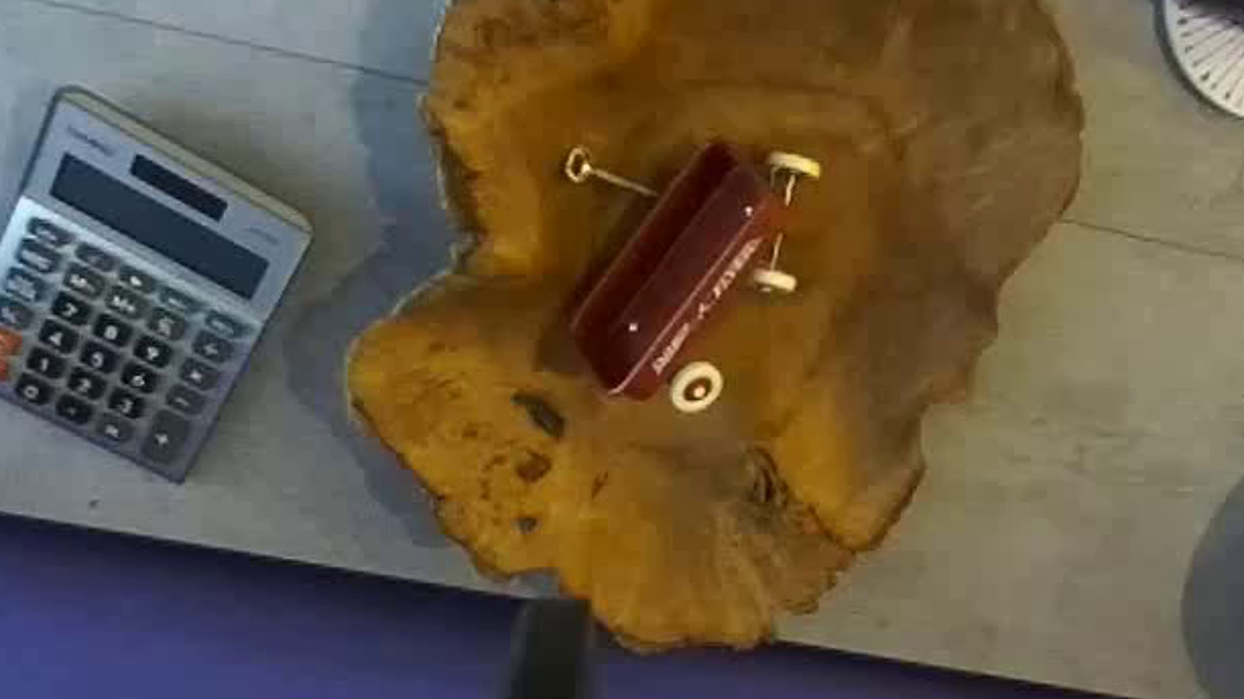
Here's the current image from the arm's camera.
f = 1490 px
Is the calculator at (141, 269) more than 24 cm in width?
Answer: No.
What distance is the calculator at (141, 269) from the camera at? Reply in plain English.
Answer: In this image, the depth of the calculator at (141, 269) is roughly 581 mm.
